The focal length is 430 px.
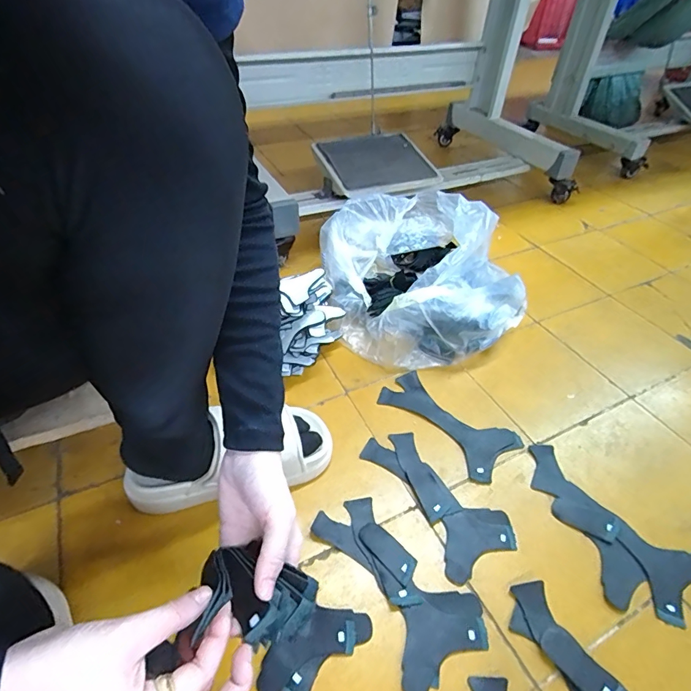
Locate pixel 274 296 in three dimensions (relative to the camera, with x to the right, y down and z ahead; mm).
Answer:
(-64, -44, 388)

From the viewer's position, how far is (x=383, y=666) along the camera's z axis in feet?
1.36

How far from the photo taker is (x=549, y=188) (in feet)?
3.44

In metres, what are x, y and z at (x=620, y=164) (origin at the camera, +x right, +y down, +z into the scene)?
(0.716, -0.472, 1.112)

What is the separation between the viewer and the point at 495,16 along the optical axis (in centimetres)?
106.8

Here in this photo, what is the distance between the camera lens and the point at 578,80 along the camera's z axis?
3.861ft

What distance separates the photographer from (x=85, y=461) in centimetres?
56.5

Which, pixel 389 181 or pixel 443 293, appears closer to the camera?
pixel 443 293

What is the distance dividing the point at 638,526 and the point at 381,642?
333mm

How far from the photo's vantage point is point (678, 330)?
75.1 cm

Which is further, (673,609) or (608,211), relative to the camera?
(608,211)

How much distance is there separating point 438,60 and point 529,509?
3.499 feet

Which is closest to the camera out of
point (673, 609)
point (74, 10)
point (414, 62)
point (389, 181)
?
point (74, 10)

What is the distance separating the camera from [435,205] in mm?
850

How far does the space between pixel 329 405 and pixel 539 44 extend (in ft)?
6.97

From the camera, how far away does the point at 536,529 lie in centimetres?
50.8

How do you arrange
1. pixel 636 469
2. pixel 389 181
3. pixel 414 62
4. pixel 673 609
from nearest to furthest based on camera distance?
1. pixel 673 609
2. pixel 636 469
3. pixel 389 181
4. pixel 414 62

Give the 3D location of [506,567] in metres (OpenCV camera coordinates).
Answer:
(0.181, 0.249, 0.478)

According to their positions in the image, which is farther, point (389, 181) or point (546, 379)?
point (389, 181)

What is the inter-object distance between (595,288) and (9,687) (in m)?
0.93

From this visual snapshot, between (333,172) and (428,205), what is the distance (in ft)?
0.74

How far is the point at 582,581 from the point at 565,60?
1.31m

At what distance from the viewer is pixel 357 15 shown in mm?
1553
